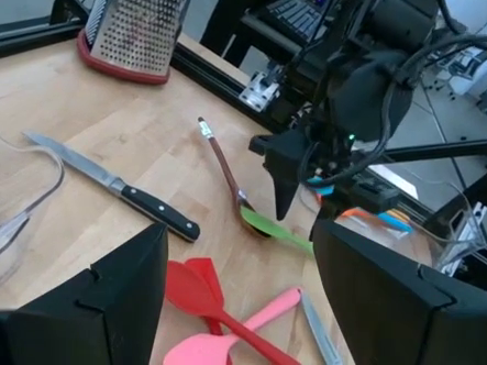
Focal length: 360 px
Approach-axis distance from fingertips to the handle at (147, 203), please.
About 25.6 cm.

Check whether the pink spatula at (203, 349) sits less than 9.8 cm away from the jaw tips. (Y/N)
N.

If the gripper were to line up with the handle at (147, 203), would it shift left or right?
Left.

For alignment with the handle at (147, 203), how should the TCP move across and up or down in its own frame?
Left by 7.4 cm, down by 11.1 cm.

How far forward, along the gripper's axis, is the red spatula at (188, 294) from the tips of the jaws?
About 16.5 cm.

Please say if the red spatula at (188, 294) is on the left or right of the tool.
Left.

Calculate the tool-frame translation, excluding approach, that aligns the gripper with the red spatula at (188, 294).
Left by 2.6 cm, down by 15.7 cm.

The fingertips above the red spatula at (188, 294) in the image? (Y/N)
Y.

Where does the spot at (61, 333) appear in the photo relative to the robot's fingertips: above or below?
Below.

